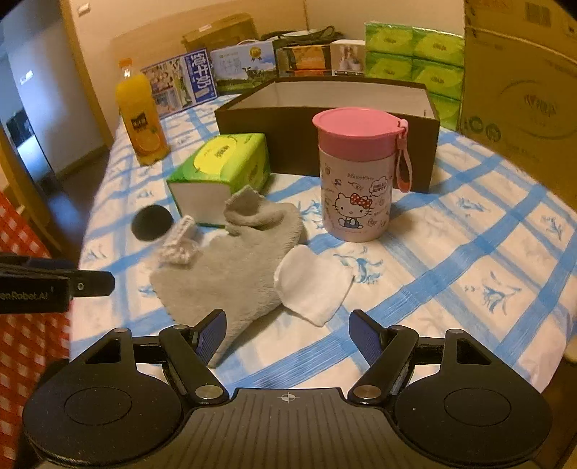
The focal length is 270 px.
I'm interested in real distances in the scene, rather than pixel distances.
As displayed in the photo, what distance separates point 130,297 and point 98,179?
2.219 metres

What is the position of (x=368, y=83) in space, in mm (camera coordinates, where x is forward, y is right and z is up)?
(468, 169, 344)

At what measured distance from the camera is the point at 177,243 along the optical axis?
0.304m

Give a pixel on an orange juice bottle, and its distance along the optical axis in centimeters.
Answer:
(141, 110), 48.3 centimeters

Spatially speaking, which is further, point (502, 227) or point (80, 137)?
point (80, 137)

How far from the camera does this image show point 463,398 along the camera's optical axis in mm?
47

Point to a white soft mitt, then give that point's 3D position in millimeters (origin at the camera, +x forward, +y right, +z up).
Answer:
(314, 285), at (263, 26, -36)

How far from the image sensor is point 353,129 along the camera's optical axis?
9.07 inches

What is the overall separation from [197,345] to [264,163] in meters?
0.349

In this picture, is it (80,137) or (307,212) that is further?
(80,137)

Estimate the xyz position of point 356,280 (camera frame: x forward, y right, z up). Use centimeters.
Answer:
(27.6, 7.2, -3.2)

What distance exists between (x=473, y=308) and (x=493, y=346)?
0.047 m

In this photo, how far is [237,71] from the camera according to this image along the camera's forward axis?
2.775 ft

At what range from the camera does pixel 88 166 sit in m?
2.171

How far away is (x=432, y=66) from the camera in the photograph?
45.2 centimetres

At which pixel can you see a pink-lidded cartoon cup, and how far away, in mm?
(357,173), 250 mm

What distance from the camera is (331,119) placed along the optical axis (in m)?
0.253

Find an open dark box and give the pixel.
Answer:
[324,105]

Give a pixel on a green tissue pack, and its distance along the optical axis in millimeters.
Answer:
(219, 173), 308 millimeters

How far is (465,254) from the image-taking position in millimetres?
275

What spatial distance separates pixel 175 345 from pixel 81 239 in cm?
178.8

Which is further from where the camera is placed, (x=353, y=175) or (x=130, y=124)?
(x=130, y=124)

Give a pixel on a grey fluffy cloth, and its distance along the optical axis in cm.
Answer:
(230,266), 29.0 cm
